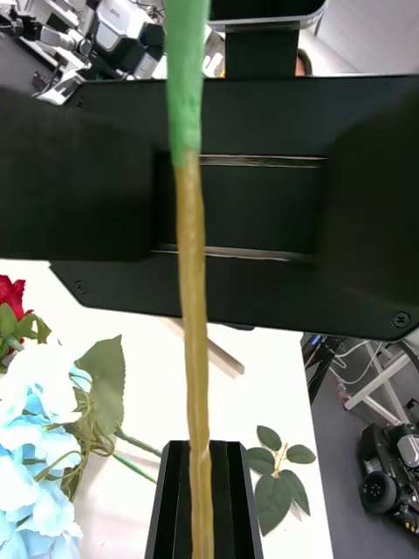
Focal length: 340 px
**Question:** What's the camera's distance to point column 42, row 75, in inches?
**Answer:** Approx. 182.3 inches

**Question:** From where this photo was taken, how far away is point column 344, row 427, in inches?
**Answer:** Approx. 92.3 inches

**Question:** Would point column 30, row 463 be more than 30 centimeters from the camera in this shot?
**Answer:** No

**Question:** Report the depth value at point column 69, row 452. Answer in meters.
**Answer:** Approx. 0.234 meters

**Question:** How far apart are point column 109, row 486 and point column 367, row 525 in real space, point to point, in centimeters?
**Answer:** Approx. 197.9 centimeters

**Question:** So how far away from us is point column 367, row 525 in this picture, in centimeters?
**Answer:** Approx. 171.9 centimeters

